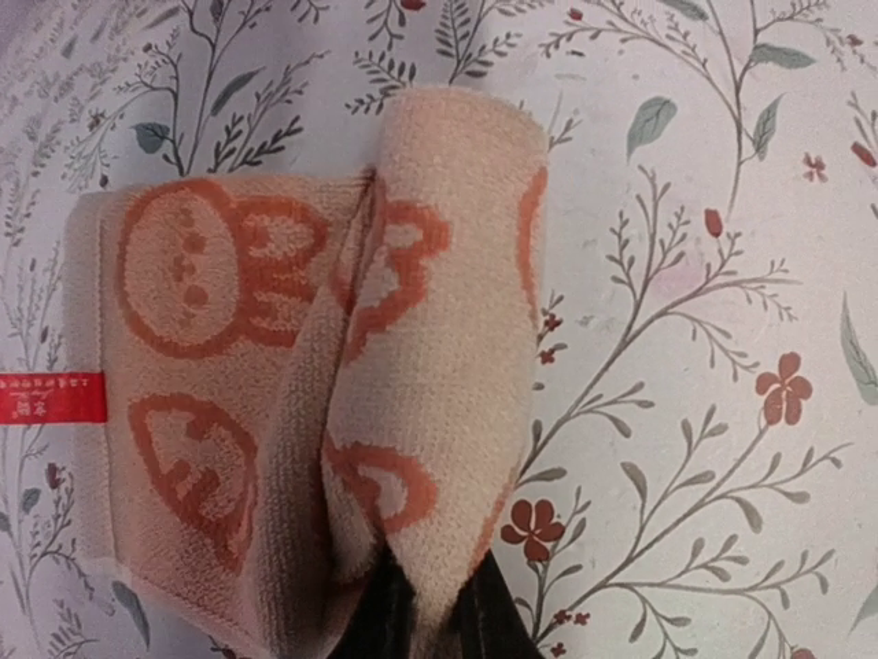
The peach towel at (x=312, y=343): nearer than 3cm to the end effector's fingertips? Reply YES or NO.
NO
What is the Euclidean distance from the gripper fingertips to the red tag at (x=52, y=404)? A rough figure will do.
5in
